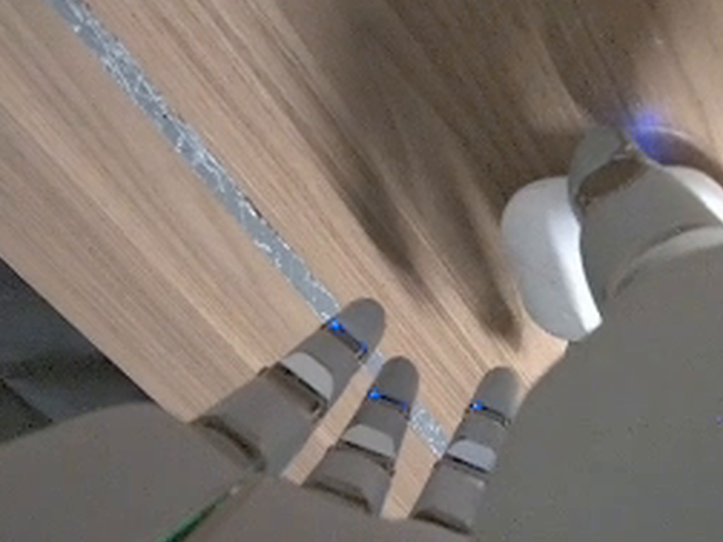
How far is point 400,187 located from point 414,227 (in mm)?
10

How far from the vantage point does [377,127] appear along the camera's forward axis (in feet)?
0.48

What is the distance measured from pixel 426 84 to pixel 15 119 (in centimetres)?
14.3

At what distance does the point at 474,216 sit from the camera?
0.14 m

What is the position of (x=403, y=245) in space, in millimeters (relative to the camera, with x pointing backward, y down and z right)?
(-161, -5, 12)

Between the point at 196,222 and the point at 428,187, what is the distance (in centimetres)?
8.3

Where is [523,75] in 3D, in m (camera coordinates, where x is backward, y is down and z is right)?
(-0.119, -0.033, 0.031)

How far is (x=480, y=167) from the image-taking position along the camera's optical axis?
13.6 centimetres

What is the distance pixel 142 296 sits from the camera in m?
0.25

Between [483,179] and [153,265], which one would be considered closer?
[483,179]

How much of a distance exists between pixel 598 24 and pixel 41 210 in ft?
0.66

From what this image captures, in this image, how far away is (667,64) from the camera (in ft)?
0.34

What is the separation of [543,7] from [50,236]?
202 millimetres

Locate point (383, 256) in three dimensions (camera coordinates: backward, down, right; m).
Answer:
(-0.168, -0.003, 0.007)

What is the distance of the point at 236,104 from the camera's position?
0.17 m

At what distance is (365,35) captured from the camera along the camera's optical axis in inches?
5.29

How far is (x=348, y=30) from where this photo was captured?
13.6cm

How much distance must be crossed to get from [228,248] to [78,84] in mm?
52

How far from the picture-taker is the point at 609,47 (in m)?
0.11
